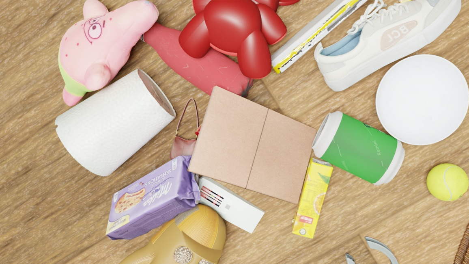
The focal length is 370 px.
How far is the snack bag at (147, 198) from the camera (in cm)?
66.8
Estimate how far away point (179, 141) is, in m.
0.684
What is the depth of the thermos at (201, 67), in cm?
65.6
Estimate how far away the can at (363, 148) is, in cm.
64.2
